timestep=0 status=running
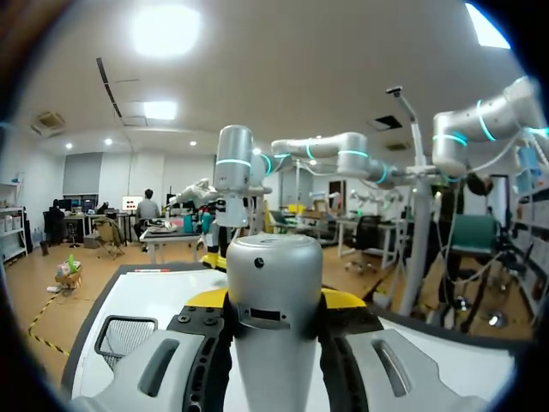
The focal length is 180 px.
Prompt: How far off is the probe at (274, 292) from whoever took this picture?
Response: 0.07 m

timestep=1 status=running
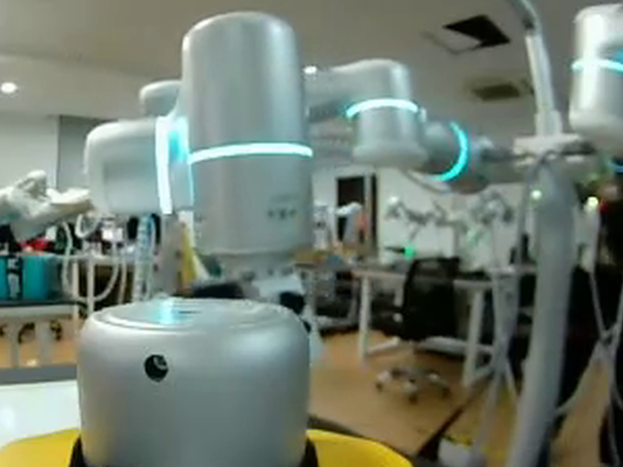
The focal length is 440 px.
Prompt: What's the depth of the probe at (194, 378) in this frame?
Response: 0.07 m

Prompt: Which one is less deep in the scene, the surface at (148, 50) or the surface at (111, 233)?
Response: the surface at (148, 50)

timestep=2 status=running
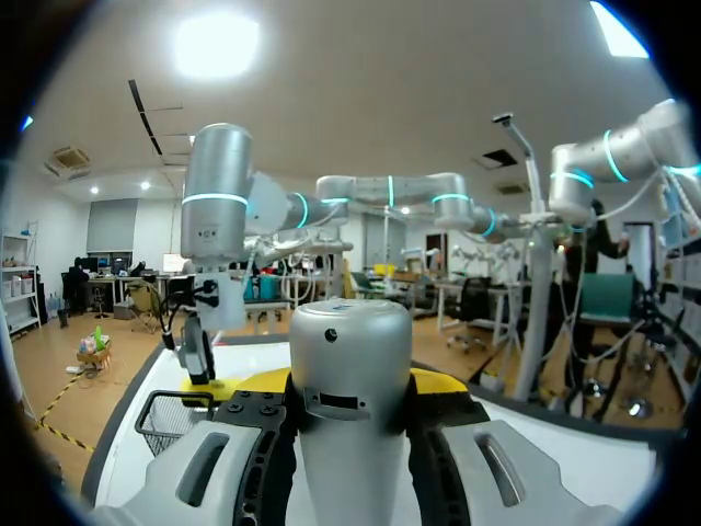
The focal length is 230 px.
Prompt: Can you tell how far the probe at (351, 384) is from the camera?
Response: 0.07 m

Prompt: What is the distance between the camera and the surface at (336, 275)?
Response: 2.42 m

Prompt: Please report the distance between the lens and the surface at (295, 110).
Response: 1.99 m

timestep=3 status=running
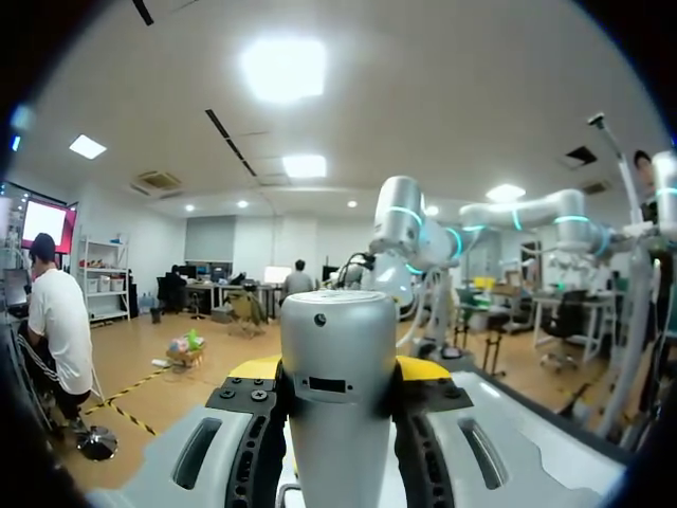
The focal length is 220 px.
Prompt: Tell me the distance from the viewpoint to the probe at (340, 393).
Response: 0.07 m

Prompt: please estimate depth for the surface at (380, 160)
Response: 2.89 m

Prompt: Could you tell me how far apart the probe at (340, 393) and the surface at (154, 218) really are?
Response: 5.82 m

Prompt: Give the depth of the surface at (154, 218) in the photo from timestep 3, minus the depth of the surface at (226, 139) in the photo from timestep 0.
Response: 3.30 m

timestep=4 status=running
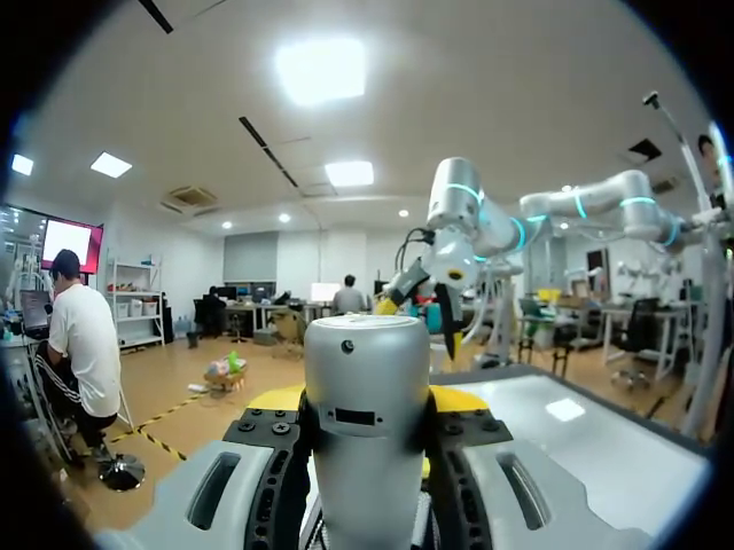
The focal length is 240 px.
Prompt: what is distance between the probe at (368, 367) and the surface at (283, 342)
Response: 4.19 m

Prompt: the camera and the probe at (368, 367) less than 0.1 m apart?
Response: yes

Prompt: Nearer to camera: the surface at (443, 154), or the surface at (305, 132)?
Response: the surface at (305, 132)

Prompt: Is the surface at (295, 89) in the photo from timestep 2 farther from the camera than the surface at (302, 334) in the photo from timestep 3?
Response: yes

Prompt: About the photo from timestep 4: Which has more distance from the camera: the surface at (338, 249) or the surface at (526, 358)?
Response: the surface at (338, 249)

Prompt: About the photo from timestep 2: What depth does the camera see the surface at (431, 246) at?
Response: 5.31 m

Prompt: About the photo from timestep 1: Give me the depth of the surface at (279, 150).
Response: 0.31 m

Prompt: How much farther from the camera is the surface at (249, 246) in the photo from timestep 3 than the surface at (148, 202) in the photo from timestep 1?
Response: 4.47 m

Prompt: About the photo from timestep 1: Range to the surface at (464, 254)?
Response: 3.29 m

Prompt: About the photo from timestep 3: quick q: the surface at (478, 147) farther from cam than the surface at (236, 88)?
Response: yes

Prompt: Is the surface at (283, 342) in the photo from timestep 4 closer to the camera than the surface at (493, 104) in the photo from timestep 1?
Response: yes

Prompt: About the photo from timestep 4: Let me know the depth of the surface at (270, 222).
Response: 4.68 m

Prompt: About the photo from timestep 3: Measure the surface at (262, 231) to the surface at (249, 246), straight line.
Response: 0.47 m

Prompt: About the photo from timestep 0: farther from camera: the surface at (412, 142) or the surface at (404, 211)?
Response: the surface at (404, 211)

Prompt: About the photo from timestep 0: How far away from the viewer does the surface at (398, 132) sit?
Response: 2.90 m

